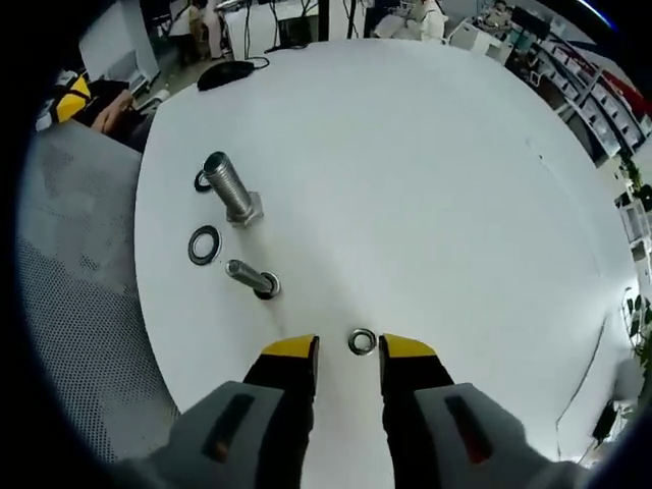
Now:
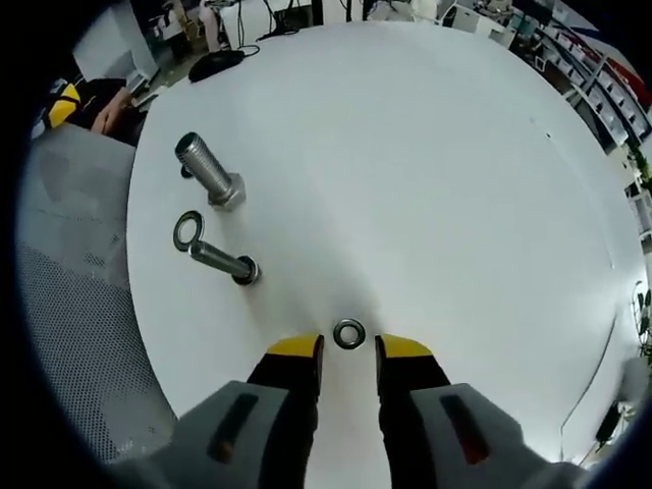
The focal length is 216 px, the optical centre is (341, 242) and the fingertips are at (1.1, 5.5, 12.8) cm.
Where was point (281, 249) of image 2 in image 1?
[300, 266]
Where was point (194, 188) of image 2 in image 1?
[209, 203]
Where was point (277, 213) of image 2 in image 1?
[295, 232]
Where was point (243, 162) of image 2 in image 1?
[257, 178]
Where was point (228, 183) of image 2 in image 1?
[248, 202]
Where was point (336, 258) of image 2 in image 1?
[349, 274]
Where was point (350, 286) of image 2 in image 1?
[362, 299]
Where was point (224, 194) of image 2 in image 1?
[244, 212]
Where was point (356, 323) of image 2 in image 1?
[369, 332]
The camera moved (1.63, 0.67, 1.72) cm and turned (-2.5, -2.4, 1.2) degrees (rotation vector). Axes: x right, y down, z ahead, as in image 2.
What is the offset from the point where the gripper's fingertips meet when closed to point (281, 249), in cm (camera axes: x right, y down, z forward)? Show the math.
In image 1: (300, 266)
Lens distortion: small
Without the rotation = (300, 266) rotated by (2.5, 2.4, -1.2) degrees = (310, 257)
Disparity in x = 310 - 281 = 29 px
Pixels from centre = 310 - 341 = -31 px
Depth = (focal length * move right - pixels from centre * move ahead) / disparity = (216 * 1.63 - (-31) * 1.72) / 29 = (352.08 - (-53.32)) / 29 = 405.4 / 29 = 14.0 cm
Right of the camera = (x - centre x) * depth / focal length = (281 - 341) * 14.0 / 216 = -3.9 cm
Down from the camera = (y - centre y) * depth / focal length = (249 - 242) * 14.0 / 216 = 0.5 cm
Offset = (right, down, depth) - fingertips = (-3.9, 0.5, 14.0) - (1.1, 5.5, 12.8) = (-5.0, -5.0, 1.2) cm
Would the fingertips close on that exact spot? no
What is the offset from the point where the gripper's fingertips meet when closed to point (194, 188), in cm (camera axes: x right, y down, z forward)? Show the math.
In image 1: (209, 203)
Lens distortion: too large to triangulate
Estimated depth ≈ 15.9 cm
Right of the camera ≈ -13.4 cm
Down from the camera ≈ -4.9 cm
Offset = (right, down, depth) - fingertips = (-13.4, -4.9, 15.9) - (1.1, 5.5, 12.8) = (-14.5, -10.4, 3.1) cm
Would the fingertips close on that exact spot? no
